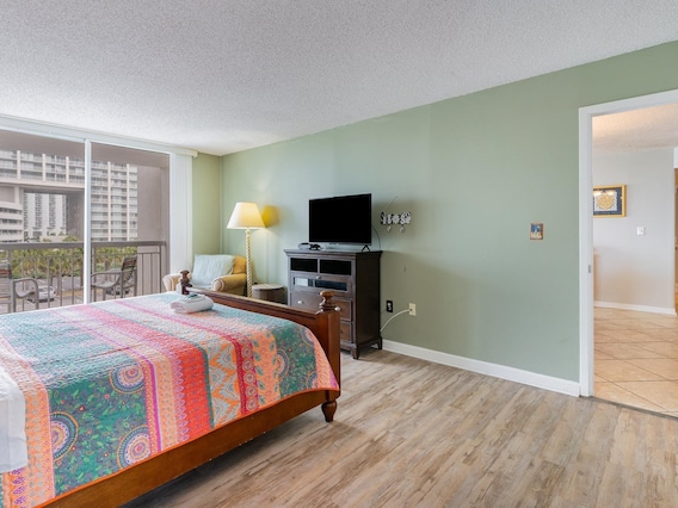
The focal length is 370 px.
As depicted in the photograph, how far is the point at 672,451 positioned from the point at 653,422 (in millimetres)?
341

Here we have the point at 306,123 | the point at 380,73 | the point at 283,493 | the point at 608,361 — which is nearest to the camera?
the point at 283,493

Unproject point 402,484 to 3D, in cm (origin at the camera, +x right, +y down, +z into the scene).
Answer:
(30, 108, 175)

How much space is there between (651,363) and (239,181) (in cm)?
503

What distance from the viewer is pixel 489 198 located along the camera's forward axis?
123 inches

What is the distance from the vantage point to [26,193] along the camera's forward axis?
4.43m

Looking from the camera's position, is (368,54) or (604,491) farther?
(368,54)

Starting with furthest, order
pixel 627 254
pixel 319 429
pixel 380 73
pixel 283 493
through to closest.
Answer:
1. pixel 627 254
2. pixel 380 73
3. pixel 319 429
4. pixel 283 493

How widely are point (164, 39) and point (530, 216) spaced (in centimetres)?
284

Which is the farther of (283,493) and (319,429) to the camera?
(319,429)

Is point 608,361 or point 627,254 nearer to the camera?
point 608,361

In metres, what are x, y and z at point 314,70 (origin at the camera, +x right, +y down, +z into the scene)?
(-0.18, -1.34, 2.72)

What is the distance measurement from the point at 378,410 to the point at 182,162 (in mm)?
4285

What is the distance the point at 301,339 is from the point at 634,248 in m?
5.79

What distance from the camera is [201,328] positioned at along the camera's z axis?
2.09 m

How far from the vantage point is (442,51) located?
245 cm

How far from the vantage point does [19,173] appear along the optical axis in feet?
14.3

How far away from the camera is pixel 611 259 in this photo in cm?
584

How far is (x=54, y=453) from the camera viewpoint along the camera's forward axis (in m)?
1.25

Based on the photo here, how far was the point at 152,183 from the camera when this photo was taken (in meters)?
5.66

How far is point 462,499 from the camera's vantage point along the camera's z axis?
1661 millimetres

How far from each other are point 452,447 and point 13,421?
1966 millimetres

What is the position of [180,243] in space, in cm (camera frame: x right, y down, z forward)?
(-222, -14, 515)
